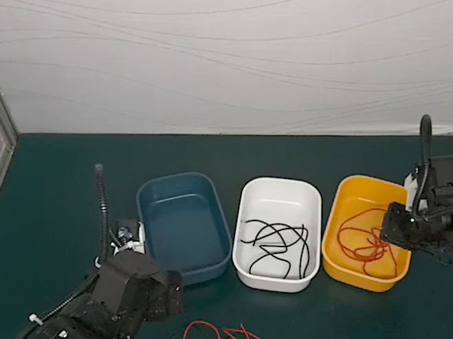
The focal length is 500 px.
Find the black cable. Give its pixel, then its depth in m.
(274, 239), 1.042 m
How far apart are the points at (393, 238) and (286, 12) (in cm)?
48.6
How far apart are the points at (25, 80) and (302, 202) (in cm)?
68.1
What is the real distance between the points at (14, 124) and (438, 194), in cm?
98.0
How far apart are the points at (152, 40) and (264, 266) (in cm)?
52.9
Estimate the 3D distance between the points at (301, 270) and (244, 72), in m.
0.461
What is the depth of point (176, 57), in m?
1.095
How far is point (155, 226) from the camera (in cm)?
106.0
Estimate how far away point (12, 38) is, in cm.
104.4
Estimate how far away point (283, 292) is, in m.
0.968
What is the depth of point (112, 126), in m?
1.236
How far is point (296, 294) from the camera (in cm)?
96.2
